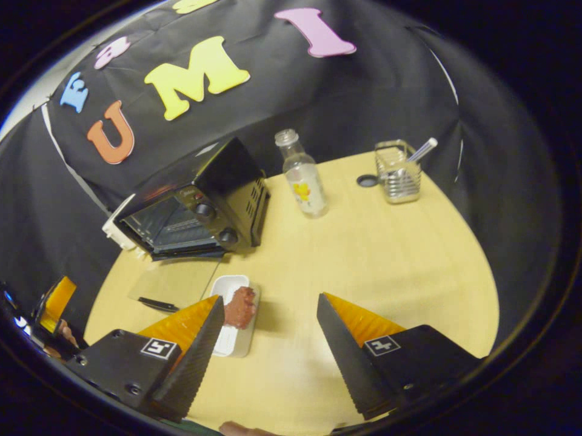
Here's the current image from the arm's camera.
(1) For this image, is the small dark cap at (367, 180) less than 30 centimetres away from the camera? (Y/N)
Solution: N
(2) Please tell me the depth of the black electric oven at (194, 205) as seen from the camera. I need it in centimetres.
Solution: 29.6 centimetres
(3) Could you estimate how much farther the point at (357, 159) is from the camera than the point at (312, 324), in centimetres?
Solution: 29.8 centimetres
(4) Looking at this photo, what's the depth of the point at (237, 264), in centimetres?
Solution: 37.3 centimetres
(5) Depth to the point at (307, 92), please. I need it in centimetres.
Solution: 48.5 centimetres
(6) Estimate depth: the point at (370, 164). I need it in centimetres.
Solution: 48.8 centimetres
(7) If you stretched a string from the point at (237, 264) straight to the black electric oven at (194, 205), how long would it be, in centimetres?
Solution: 16.1 centimetres
(8) How far back from the lens is the point at (248, 168), in centimetres?
Solution: 44.4 centimetres
